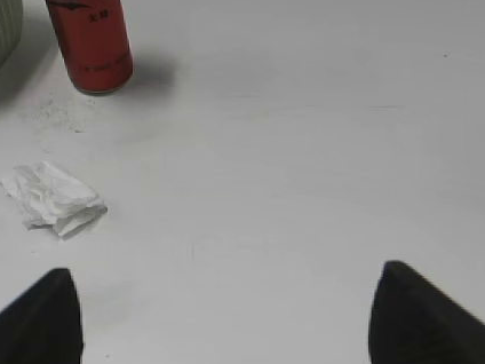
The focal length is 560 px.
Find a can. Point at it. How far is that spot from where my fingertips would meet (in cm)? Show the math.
Where the fingertips would meet: at (229, 312), depth ≈ 12.1 cm
Can: at (85, 9), depth ≈ 39.9 cm
Forward = object depth − fingertip depth = 39.9 − 12.1 = 27.8 cm
Right of the fingertips ≈ -10.5 cm
Down from the fingertips ≈ -15.6 cm
Total distance = √(forward² + right² + down²) = √(27.8² + (-10.5)² + (-15.6)²) = 33.6 cm
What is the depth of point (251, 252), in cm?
36.1
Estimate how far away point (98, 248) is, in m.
0.366
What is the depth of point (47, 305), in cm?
10.0
